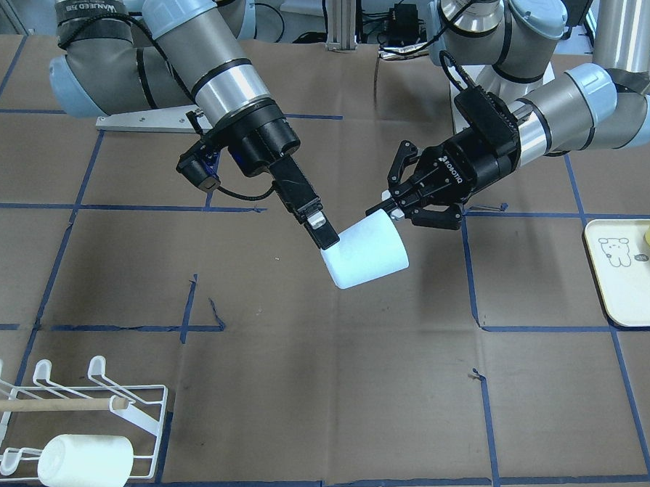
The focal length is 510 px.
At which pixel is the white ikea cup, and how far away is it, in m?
(98, 467), 0.607 m
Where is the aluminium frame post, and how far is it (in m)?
(341, 1), 1.091 m
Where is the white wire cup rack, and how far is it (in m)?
(19, 424), 0.749 m
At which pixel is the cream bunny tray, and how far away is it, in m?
(637, 282), 0.919 m
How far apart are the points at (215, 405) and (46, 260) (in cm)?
41.8
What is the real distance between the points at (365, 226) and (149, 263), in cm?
51.2
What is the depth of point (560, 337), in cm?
86.4
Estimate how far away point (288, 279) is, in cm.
89.7
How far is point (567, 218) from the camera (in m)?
0.99
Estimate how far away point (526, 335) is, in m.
0.86
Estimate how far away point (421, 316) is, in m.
0.87
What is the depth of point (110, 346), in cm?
82.1
